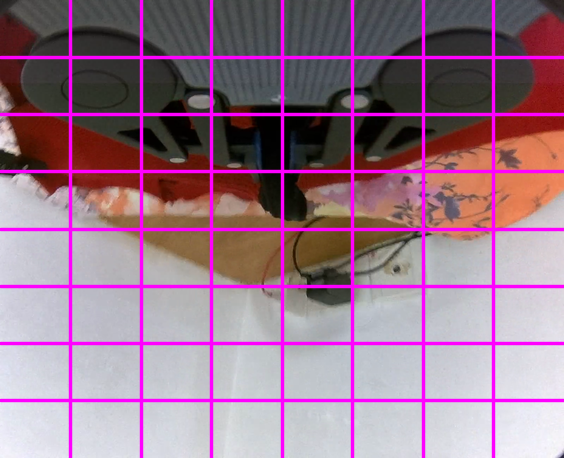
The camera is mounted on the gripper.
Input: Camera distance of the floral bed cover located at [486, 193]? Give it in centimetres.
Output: 21.5 cm
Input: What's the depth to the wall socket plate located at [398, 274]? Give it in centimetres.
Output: 34.1 cm
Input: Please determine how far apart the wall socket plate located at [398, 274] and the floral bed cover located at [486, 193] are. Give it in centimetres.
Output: 17.0 cm
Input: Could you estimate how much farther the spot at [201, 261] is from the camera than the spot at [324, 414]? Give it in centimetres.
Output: 21.0 cm
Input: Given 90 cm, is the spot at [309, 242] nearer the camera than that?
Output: Yes
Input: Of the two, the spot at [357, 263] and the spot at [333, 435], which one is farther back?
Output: The spot at [357, 263]
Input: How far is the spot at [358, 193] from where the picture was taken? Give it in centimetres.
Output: 26.9 cm
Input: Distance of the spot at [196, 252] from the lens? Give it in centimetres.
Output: 50.6 cm
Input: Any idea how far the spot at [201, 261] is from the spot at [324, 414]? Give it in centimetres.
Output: 38.1 cm
